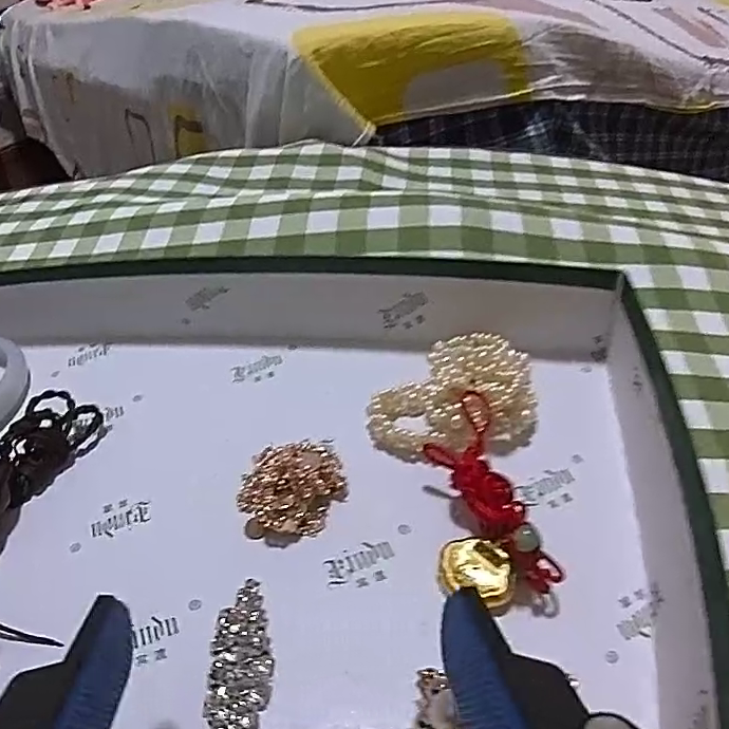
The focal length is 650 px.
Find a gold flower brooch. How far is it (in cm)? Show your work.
Location: (292, 485)
Edges: (235, 502), (346, 480)
Apparent size = sqrt((346 - 235)**2 + (502 - 480)**2) = 113 px
True size ~ 3.2 cm
Distance from the camera = focal length * true size / apparent size = 650 * 3.2 / 113 = 18.4 cm
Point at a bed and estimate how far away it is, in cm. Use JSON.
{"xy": [409, 39], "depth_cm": 42.3}
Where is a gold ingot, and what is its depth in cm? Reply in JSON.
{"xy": [478, 562], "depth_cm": 15.3}
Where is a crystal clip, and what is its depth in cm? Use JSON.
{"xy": [235, 674], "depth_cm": 14.8}
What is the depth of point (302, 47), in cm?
40.3
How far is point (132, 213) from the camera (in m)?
0.333
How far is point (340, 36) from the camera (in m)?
0.412
